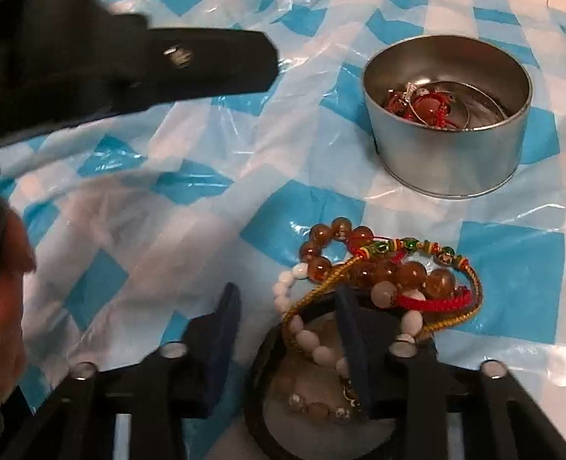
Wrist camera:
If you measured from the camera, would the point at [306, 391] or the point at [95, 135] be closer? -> the point at [306, 391]
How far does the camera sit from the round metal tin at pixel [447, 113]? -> roughly 0.159 m
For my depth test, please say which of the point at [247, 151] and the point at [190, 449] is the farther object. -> the point at [247, 151]
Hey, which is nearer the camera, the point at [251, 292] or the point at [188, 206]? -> the point at [251, 292]
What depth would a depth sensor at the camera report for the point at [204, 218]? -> roughly 0.178 m
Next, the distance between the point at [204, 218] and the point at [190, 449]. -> roughly 0.125 m
